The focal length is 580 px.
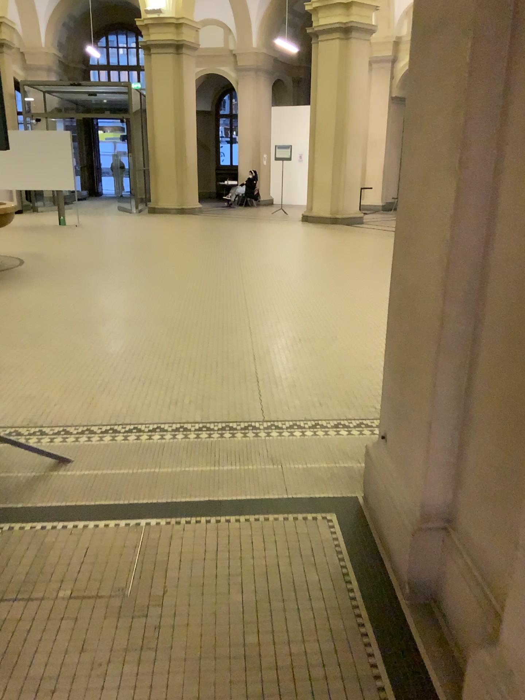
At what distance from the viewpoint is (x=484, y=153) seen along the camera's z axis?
5.15 feet

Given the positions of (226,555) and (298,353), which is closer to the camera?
(226,555)

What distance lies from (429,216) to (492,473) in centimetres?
75

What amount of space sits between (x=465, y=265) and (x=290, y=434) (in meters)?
1.65

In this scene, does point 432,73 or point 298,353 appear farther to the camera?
point 298,353

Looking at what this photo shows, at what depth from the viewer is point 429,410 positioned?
180 cm

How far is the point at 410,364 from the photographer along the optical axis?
1.99 meters

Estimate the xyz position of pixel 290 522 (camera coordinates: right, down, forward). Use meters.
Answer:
(0.11, 0.72, 2.34)

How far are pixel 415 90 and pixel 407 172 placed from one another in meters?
0.26

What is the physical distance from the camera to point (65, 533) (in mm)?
2240

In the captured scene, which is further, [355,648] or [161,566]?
[161,566]

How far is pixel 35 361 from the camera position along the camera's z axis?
4.11m

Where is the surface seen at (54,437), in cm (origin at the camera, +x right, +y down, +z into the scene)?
(-107, 49, 302)

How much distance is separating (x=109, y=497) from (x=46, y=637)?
765 mm

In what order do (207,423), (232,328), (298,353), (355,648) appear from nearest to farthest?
(355,648)
(207,423)
(298,353)
(232,328)

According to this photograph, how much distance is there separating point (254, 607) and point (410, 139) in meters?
1.60

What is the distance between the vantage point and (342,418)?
3.26 meters

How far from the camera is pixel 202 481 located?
8.65 feet

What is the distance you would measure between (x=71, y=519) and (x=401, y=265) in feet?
5.30

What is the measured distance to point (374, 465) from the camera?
2.36 m

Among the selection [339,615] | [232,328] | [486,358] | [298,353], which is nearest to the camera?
[486,358]

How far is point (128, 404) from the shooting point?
3443 millimetres

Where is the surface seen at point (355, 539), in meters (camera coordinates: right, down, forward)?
(0.36, 0.76, 2.24)
